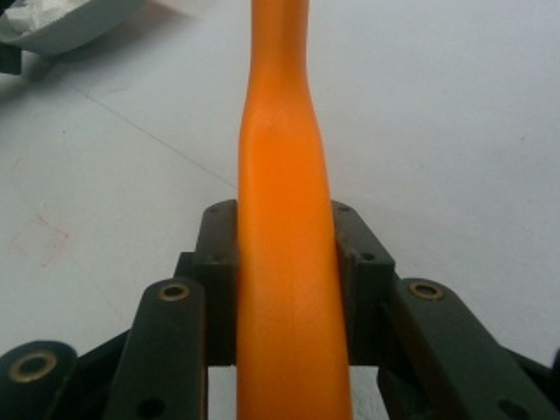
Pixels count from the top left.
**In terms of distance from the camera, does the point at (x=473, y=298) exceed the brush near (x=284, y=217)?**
Yes.

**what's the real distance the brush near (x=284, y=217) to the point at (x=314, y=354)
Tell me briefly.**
Just about 0.030 meters.

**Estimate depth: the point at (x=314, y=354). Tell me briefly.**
Roughly 0.074 meters.

